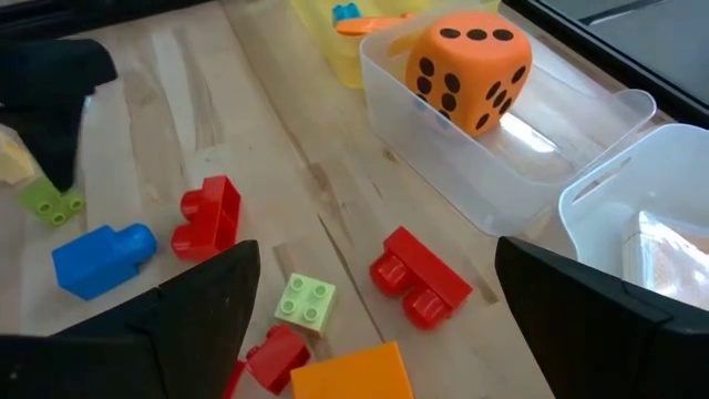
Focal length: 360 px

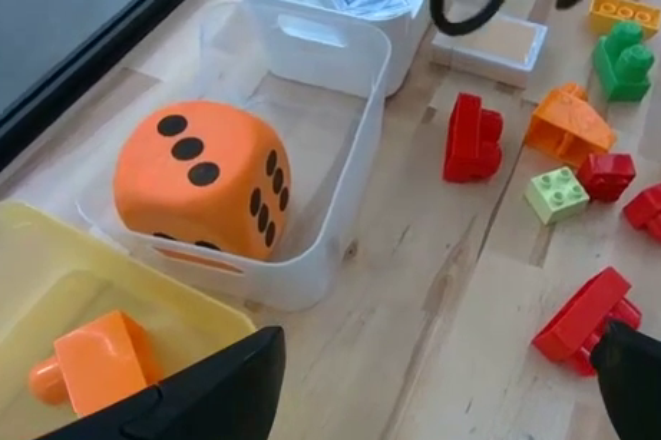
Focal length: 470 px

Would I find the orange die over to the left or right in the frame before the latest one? right
